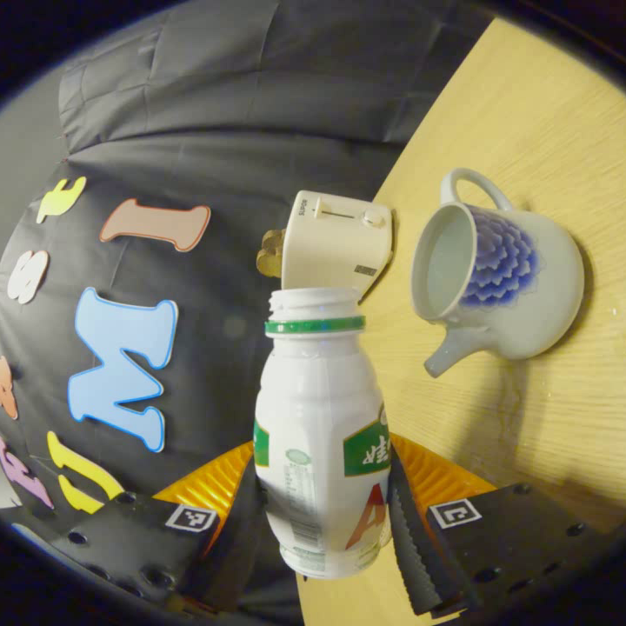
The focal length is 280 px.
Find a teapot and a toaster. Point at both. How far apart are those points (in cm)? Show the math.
Teapot: pixel (500, 274), depth ≈ 8.9 cm
Toaster: pixel (335, 239), depth ≈ 39.3 cm
Offset across the image ≈ 12.1 cm
Depth offset = 39.3 − 8.9 = 30.4 cm
Straight-line distance = √(offset across the image² + depth offset²) = √(12.1² + 30.4²) = 32.7 cm
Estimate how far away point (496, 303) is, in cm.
9.5
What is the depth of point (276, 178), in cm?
67.1
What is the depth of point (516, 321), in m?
0.096
